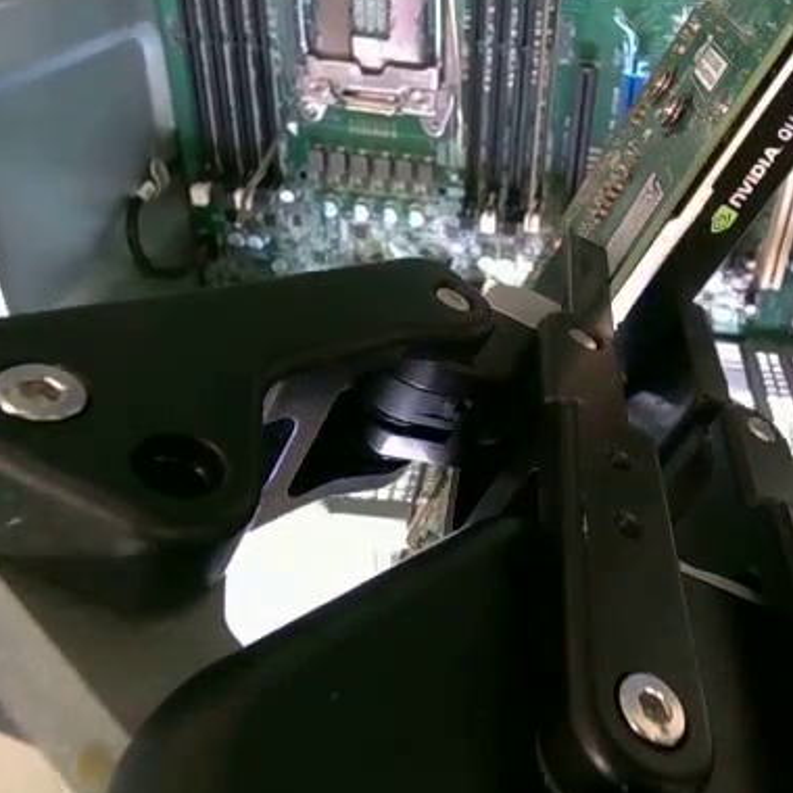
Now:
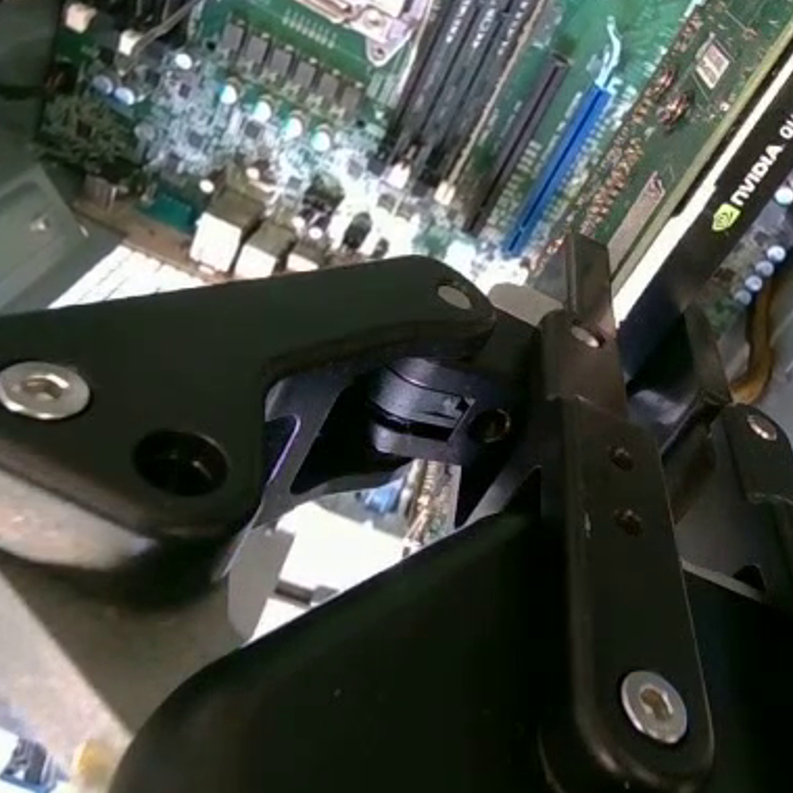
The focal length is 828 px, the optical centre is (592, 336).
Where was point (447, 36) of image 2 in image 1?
[484, 87]
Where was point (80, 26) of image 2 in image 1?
[204, 200]
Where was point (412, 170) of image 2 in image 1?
[497, 214]
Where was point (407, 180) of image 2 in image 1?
[496, 224]
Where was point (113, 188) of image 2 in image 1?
hidden
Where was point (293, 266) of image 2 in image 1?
hidden
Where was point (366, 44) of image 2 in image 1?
[421, 122]
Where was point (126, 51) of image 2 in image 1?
[239, 204]
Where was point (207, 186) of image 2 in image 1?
hidden
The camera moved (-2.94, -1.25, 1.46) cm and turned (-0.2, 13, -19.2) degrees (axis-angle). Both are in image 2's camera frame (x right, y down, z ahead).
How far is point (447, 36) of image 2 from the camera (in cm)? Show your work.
In image 1: (484, 87)
Lens distortion: small
Without the rotation = (484, 87) rotated by (0.2, -13, 19.2) degrees = (382, 18)
Parallax in x = 382 - 447 = -65 px
Pixels from centre = 382 - 592 = -210 px
Depth = (focal length * move right - pixels from centre * move ahead) / parallax = (828 * (-2.94) - (-210) * 1.46) / (-65) = (-2434.32 - (-306.6)) / (-65) = -2127.72 / (-65) = 32.7 cm
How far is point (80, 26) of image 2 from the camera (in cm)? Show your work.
In image 1: (204, 200)
Lens distortion: small
Without the rotation = (204, 200) rotated by (0.2, -13, 19.2) degrees = (28, 7)
Parallax in x = 28 - 80 = -52 px
Pixels from centre = 28 - 592 = -564 px
Depth = (focal length * move right - pixels from centre * move ahead) / parallax = (828 * (-2.94) - (-564) * 1.46) / (-52) = (-2434.32 - (-823.44)) / (-52) = -1610.88 / (-52) = 31.0 cm
